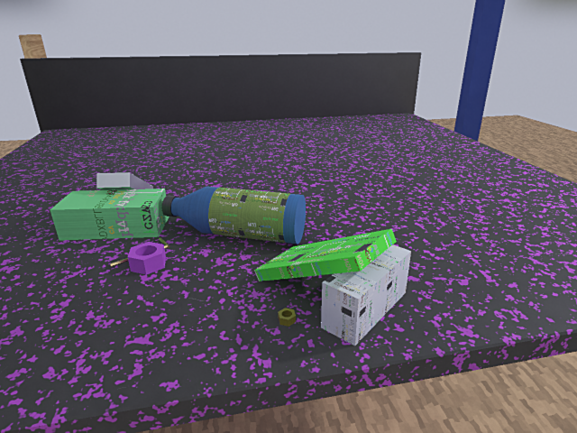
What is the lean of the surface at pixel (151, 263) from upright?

0°

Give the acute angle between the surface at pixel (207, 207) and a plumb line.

31°

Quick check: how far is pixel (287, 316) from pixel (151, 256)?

18.2 cm

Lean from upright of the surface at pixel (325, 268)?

0°

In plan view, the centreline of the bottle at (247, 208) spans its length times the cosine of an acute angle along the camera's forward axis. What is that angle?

75°

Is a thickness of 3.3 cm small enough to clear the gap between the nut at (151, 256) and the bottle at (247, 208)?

Yes

